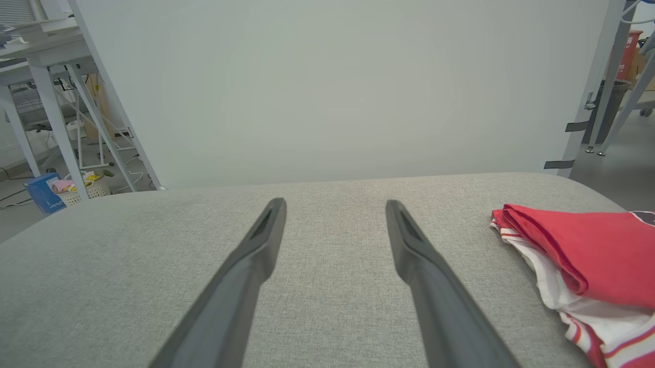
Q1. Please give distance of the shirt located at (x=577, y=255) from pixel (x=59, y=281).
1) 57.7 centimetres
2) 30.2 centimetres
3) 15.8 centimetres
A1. 1) 57.7 centimetres

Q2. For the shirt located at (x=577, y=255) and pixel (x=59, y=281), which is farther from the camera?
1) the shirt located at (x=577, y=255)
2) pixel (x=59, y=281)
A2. 2) pixel (x=59, y=281)

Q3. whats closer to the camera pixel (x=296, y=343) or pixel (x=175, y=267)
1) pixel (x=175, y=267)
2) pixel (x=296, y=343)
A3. 2) pixel (x=296, y=343)

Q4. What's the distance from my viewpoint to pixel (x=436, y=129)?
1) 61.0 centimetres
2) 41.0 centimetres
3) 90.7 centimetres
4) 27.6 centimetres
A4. 1) 61.0 centimetres

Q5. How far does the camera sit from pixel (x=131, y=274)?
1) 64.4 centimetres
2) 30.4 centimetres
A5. 2) 30.4 centimetres

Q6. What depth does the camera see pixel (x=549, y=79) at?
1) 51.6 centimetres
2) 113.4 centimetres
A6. 1) 51.6 centimetres

